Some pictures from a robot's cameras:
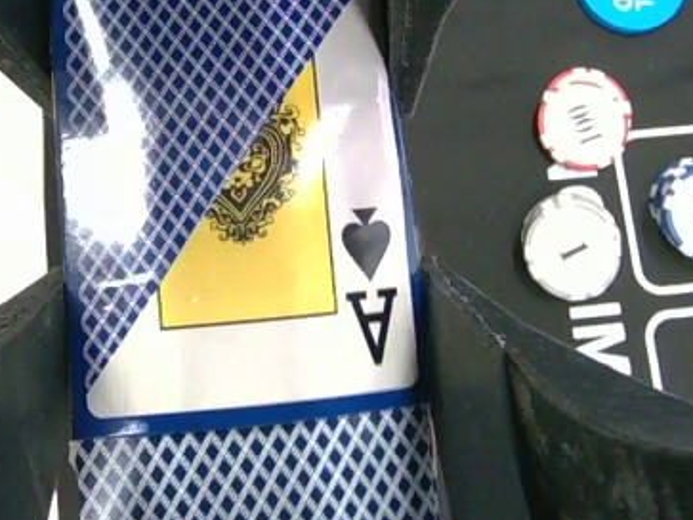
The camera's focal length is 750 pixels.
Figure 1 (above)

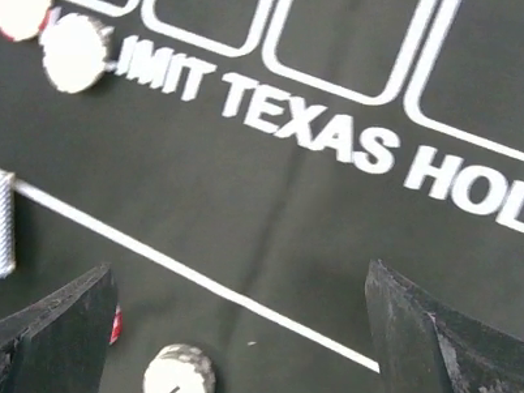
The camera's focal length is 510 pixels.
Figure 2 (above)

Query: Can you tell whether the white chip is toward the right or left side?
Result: Left.
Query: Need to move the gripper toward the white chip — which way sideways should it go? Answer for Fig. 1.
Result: Right.
